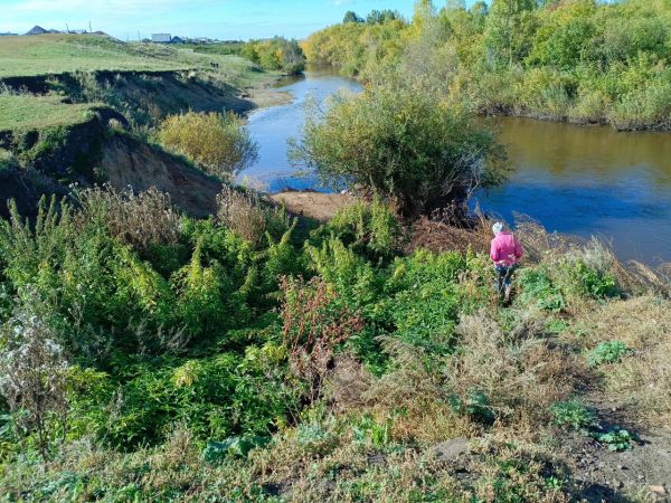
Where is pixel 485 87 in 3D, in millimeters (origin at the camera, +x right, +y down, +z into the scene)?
(11127, -12120, 41750)

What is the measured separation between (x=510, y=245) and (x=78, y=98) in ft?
71.8

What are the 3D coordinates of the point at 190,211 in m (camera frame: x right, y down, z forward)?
(-3.64, -1.00, 14.17)

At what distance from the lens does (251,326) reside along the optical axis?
7.73 metres

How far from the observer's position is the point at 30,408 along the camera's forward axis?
15.4ft

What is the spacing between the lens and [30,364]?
4633 mm

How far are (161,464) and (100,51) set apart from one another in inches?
2249

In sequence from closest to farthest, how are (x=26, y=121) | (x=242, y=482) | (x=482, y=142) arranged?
1. (x=242, y=482)
2. (x=26, y=121)
3. (x=482, y=142)

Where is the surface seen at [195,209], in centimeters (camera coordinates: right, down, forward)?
(-362, -108, 1455)

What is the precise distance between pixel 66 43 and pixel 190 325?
193ft

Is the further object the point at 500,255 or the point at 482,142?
the point at 482,142

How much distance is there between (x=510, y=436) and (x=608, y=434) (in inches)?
40.0

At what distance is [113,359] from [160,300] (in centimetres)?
131

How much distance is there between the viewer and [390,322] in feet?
26.3

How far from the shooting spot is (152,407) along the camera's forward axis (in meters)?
5.55

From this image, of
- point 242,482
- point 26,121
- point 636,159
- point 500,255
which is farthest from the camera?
point 636,159

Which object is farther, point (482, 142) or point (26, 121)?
point (482, 142)

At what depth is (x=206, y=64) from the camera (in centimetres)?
7362

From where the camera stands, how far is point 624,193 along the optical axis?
21359 mm

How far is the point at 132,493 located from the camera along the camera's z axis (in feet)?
13.4

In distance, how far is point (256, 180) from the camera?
2259 centimetres

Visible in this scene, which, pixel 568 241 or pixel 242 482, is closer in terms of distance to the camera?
pixel 242 482

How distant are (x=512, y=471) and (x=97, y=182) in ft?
39.0
